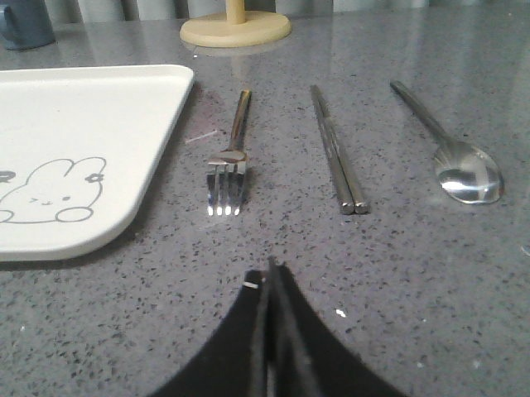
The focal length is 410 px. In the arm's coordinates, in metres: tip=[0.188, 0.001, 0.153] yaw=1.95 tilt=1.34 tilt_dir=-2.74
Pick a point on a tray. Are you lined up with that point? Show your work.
Tray: at (85, 131)
Spot straight below the gripper: (284, 392)
Error right in the picture ≈ -0.144 m
Error up in the picture ≈ 0.208 m
Picture right, in the arm's axes = (cos(yaw), sin(yaw)) = (cos(1.95), sin(1.95)) = (-0.370, 0.929)
Picture up, in the arm's axes = (-sin(yaw), cos(yaw)) = (-0.929, -0.370)
Move = error right × picture right + error up × picture up = -0.144 × (-0.370, 0.929) + 0.208 × (-0.929, -0.370) = (-0.140, -0.211) m
Target = tip + move = (0.188, 0.001) + (-0.140, -0.211) = (0.048, -0.210) m
Length of the move = √((-0.140)² + (-0.211)²) = 0.253 m
Lined up (within 0.02 m)? 0.253 ≥ 0.02, so no
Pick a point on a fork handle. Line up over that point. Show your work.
Fork handle: at (238, 128)
Spot straight below the gripper: (284, 392)
Error right in the picture ≈ -0.025 m
Error up in the picture ≈ 0.198 m
Picture right, in the arm's axes = (cos(yaw), sin(yaw)) = (cos(1.95), sin(1.95)) = (-0.370, 0.929)
Picture up, in the arm's axes = (-sin(yaw), cos(yaw)) = (-0.929, -0.370)
Move = error right × picture right + error up × picture up = -0.025 × (-0.370, 0.929) + 0.198 × (-0.929, -0.370) = (-0.175, -0.096) m
Target = tip + move = (0.188, 0.001) + (-0.175, -0.096) = (0.013, -0.095) m
Length of the move = √((-0.175)² + (-0.096)²) = 0.200 m
Lined up before moving (within 0.02 m)? 0.200 ≥ 0.02, so no
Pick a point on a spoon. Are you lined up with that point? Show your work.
Spoon: at (468, 174)
Spot straight below the gripper: (284, 392)
Error right in the picture ≈ 0.113 m
Error up in the picture ≈ 0.128 m
Picture right, in the arm's axes = (cos(yaw), sin(yaw)) = (cos(1.95), sin(1.95)) = (-0.370, 0.929)
Picture up, in the arm's axes = (-sin(yaw), cos(yaw)) = (-0.929, -0.370)
Move = error right × picture right + error up × picture up = 0.113 × (-0.370, 0.929) + 0.128 × (-0.929, -0.370) = (-0.161, 0.058) m
Target = tip + move = (0.188, 0.001) + (-0.161, 0.058) = (0.027, 0.059) m
Length of the move = √((-0.161)² + 0.058²) = 0.171 m
Lined up (within 0.02 m)? 0.171 ≥ 0.02, so no
